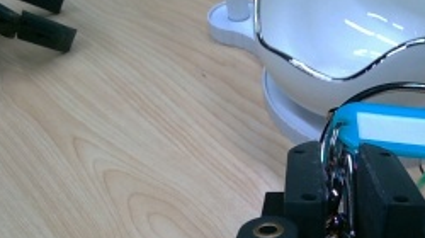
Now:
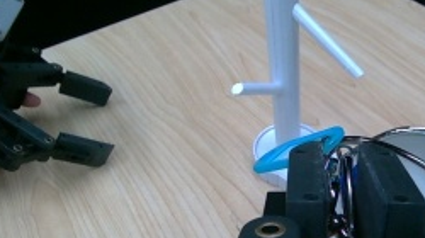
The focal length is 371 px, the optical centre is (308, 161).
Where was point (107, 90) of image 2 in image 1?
out of view
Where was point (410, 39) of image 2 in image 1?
out of view
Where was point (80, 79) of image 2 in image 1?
out of view
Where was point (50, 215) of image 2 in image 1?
[23, 89]
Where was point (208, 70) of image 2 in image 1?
out of view
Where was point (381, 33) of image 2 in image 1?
out of view
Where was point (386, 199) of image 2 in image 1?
on the gripper
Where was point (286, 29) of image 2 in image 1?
out of view
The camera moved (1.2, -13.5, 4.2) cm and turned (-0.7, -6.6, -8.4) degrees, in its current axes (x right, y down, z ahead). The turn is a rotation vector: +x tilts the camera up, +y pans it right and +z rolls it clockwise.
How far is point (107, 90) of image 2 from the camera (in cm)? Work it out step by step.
Match in image 1: out of view, so can't triangulate
Depth by eye ≈ 34.8 cm
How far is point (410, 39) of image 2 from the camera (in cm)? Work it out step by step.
Match in image 1: out of view, so can't triangulate
Depth by eye ≈ 42.0 cm
